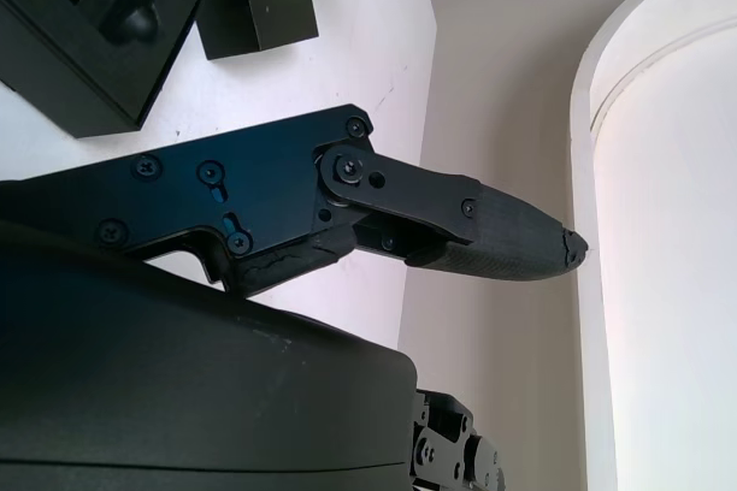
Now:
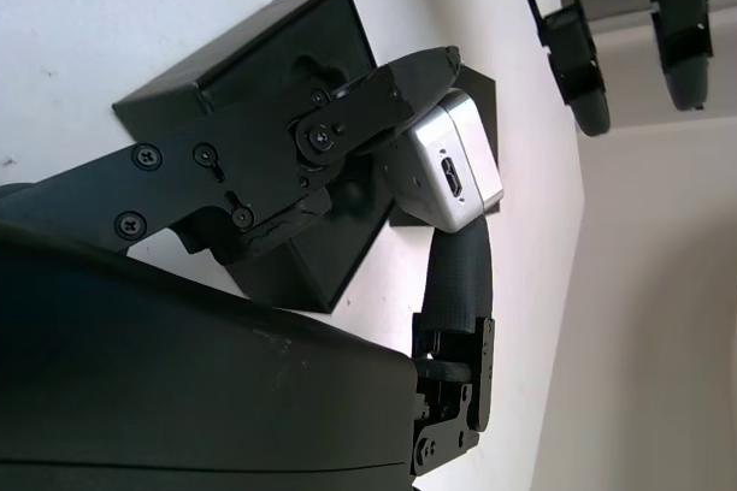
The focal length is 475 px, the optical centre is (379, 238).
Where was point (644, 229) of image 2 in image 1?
[487, 59]
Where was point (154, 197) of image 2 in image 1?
on the gripper
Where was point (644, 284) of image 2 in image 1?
[487, 110]
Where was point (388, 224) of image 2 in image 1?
[205, 59]
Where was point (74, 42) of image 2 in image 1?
out of view
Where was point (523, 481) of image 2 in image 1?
[391, 288]
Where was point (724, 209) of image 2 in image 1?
[553, 34]
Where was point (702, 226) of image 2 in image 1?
[535, 52]
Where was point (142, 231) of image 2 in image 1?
on the gripper
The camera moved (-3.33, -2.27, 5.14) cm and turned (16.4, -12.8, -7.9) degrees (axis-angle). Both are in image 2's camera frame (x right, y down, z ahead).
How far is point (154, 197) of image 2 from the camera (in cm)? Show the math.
In image 1: it moves with the camera, so can't triangulate
Depth ≈ 7.1 cm
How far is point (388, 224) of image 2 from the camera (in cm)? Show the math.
In image 1: (205, 59)
Lens distortion: small
Without the rotation = (205, 59) rotated by (-16.4, 12.8, 7.9) degrees = (340, 195)
Parallax in x = 340 − 388 = -48 px
Pixels from centre = 340 − 379 = -39 px
Depth = (focal length × move right − pixels from centre × move ahead) / parallax = (475 × (-3.33) − (-39) × 5.14) / (-48) = (-1581.75 − (-200.46)) / (-48) = -1381.29 / (-48) = 28.8 cm
